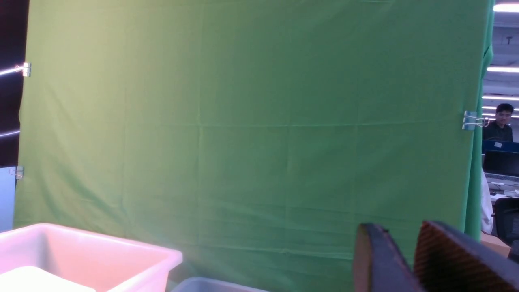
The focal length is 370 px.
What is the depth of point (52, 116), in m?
0.881
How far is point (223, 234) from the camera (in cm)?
75.4
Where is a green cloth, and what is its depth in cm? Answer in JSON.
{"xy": [251, 122], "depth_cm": 71.6}
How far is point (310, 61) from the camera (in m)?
0.674
